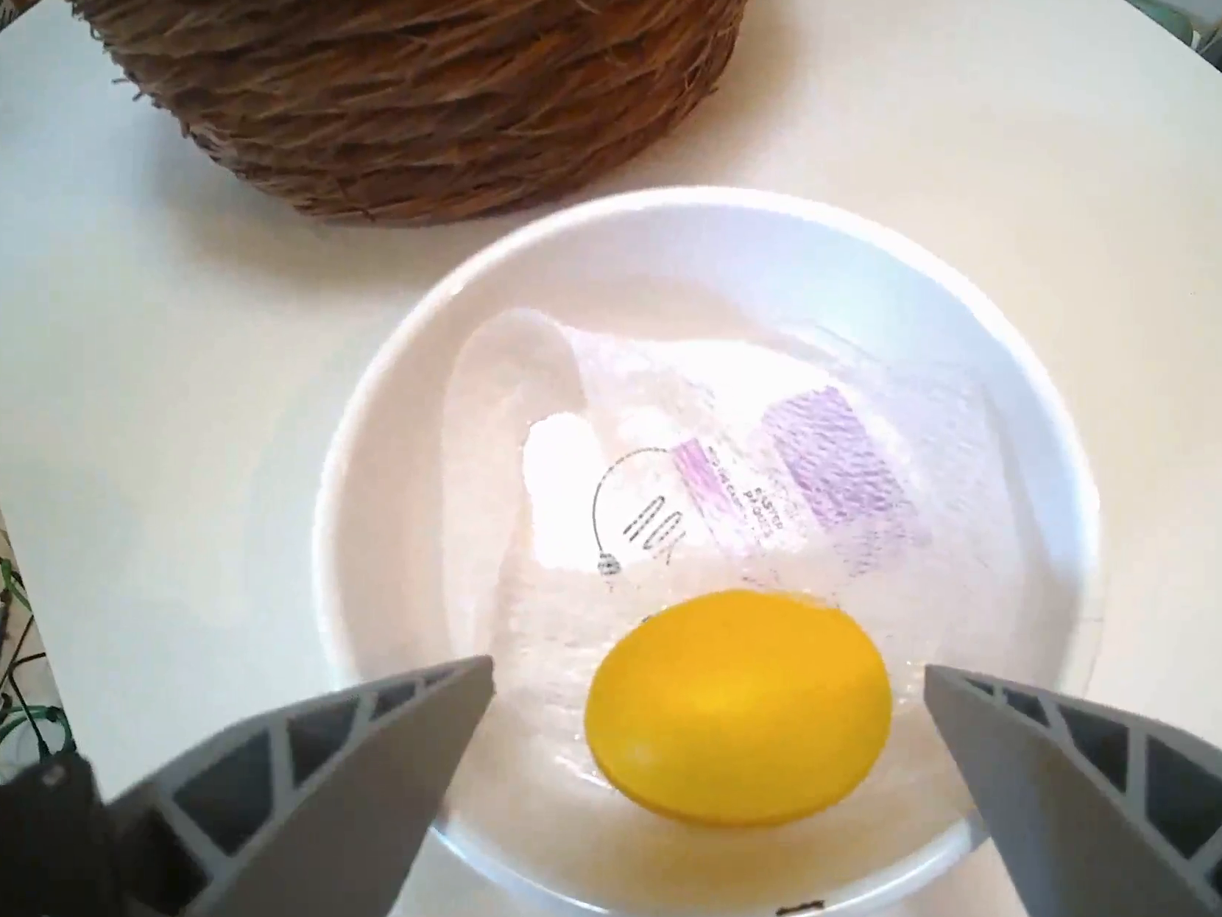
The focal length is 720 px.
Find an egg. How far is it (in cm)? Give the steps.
Pixel: (743, 711)
Opposite edges: (590, 689), (888, 729)
Apparent span = √((888 − 590)² + (729 − 689)²) = 301 px
Real span ≈ 4.8 cm
Distance from the camera = focal length × real span / apparent span = 720 × 4.8 / 301 = 11.5 cm
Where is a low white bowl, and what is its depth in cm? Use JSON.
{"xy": [678, 259], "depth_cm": 15.7}
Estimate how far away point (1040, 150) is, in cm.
23.4
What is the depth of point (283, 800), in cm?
7.1
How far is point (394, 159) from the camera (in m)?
0.18
